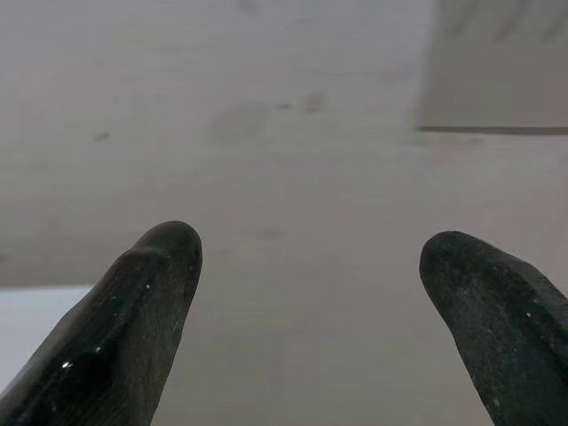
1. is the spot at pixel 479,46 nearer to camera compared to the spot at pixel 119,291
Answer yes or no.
no
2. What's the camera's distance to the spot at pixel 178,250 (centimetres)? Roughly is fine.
9 cm
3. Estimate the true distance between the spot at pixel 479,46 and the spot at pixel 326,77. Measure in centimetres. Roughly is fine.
20 cm
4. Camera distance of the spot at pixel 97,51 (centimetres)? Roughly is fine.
44 cm
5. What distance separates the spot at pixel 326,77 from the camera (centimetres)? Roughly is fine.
47 cm
